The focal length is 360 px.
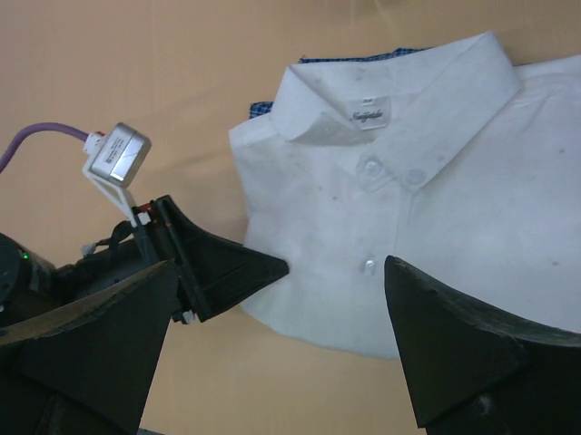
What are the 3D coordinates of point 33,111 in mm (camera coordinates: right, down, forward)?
(-427, -180, 584)

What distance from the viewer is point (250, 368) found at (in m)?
0.380

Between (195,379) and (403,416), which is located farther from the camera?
(195,379)

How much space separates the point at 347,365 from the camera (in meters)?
0.331

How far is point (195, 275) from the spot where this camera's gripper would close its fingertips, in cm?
14.9

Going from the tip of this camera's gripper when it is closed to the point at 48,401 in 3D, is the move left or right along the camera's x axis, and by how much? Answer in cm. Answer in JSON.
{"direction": "left", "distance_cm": 4.3}

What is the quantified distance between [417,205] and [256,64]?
231mm

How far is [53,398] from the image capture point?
7.2 cm

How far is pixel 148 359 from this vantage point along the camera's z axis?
11.8cm

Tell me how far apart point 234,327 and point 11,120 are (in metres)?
0.563

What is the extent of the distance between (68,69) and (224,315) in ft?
1.483

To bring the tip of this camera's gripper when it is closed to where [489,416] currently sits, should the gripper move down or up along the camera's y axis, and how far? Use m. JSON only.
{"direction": "down", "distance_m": 0.020}

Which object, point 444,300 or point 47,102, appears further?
point 47,102

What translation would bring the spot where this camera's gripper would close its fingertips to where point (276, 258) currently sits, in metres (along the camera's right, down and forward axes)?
(-0.009, 0.014, 0.162)

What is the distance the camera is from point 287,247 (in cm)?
32.2

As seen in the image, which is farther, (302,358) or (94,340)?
(302,358)

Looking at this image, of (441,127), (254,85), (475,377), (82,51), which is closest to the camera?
(475,377)

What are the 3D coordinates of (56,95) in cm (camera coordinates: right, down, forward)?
(-36.7, -19.5, 55.3)

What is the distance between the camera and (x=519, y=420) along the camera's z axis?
0.064 meters

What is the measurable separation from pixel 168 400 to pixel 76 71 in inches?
19.08

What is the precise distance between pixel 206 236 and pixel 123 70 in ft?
1.098

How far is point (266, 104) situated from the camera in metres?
0.360

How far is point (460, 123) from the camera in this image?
25.3 centimetres

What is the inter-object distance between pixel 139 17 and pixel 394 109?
15.26 inches

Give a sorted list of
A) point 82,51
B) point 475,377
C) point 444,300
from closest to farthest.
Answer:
point 475,377 < point 444,300 < point 82,51

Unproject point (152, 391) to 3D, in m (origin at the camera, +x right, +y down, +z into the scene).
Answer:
(-0.176, 0.215, 0.447)

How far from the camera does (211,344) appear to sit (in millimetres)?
405
